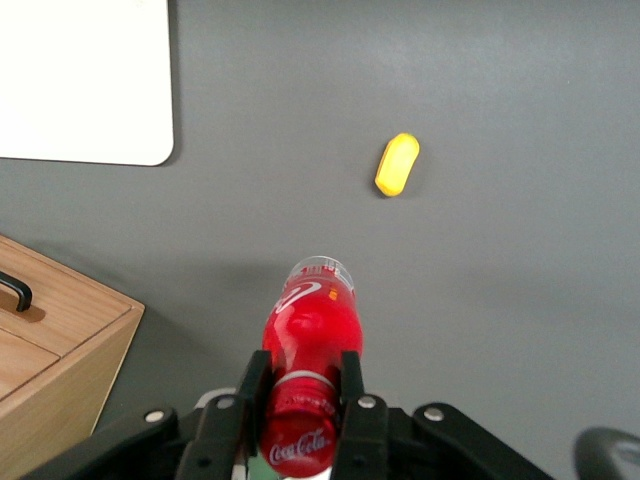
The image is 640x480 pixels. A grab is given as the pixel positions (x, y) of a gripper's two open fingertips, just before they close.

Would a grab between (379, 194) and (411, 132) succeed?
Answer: Yes

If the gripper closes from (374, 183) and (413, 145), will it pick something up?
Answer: No

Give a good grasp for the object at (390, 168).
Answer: [[374, 155], [413, 171]]

